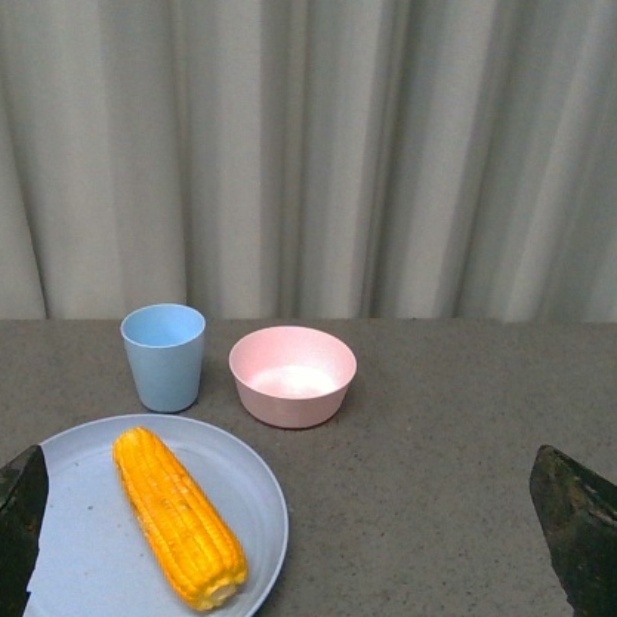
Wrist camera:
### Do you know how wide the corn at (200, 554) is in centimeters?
~5 cm

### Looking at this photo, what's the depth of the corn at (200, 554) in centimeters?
~36 cm

